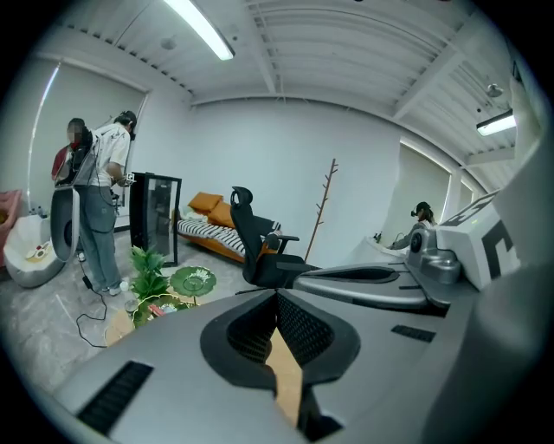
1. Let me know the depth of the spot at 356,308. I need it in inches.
2.6
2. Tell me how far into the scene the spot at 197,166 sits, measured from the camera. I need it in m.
2.259
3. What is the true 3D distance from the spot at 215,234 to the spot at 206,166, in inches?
56.2
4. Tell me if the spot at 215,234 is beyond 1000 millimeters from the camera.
yes
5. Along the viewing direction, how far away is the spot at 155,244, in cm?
119.9
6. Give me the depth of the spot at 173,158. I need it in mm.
2252
